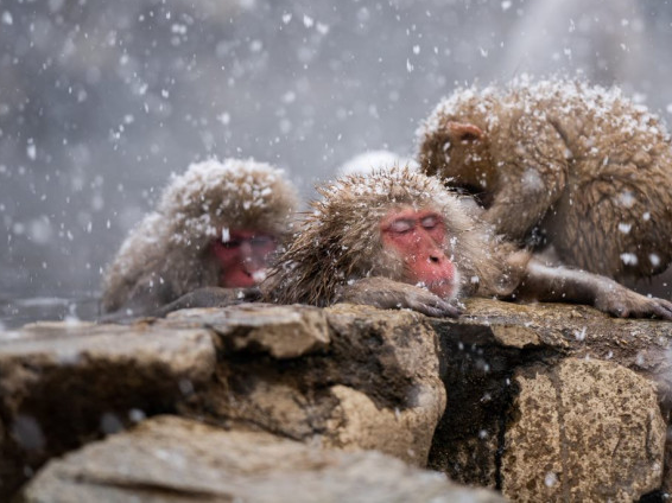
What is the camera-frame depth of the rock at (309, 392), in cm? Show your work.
Edge pixels: (171, 326), (444, 383)
Real size across the line of sight ≈ 29.4 cm
Size in the image = √((444 - 171)² + (383 - 326)²) = 279 px
Focal length ≈ 4240 px
Distance = focal length · real size / size in the image = 4240 · 29.4 / 279 = 446.8 cm
